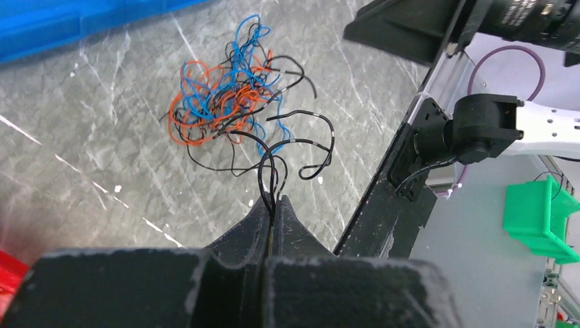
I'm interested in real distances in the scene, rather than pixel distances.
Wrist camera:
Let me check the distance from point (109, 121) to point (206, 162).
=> 10.6 centimetres
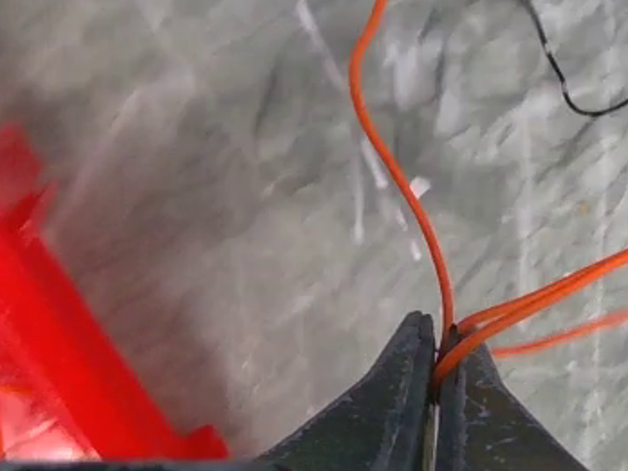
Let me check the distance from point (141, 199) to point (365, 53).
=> 7.1 centimetres
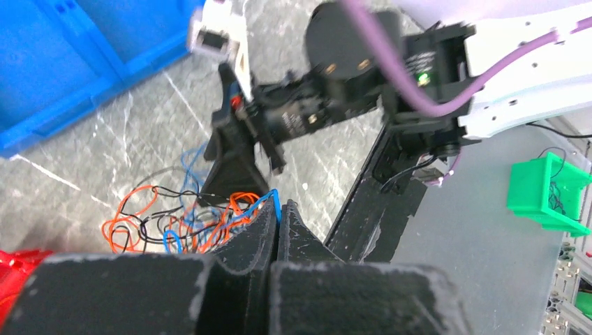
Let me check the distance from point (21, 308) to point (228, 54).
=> 23.7 centimetres
